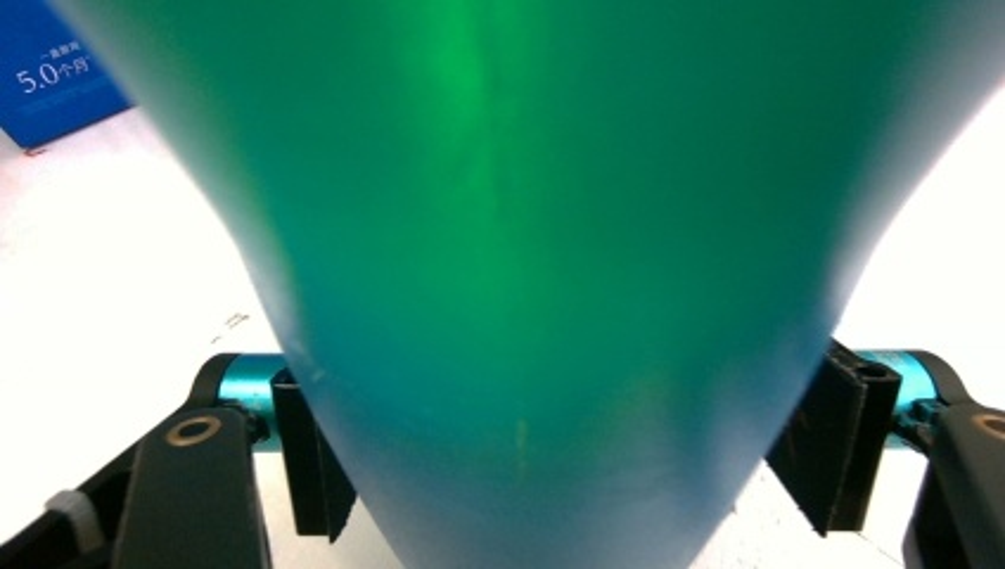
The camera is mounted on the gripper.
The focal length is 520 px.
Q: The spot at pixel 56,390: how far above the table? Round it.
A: ~0 centimetres
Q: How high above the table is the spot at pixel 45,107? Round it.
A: ~2 centimetres
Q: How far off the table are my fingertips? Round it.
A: ~6 centimetres
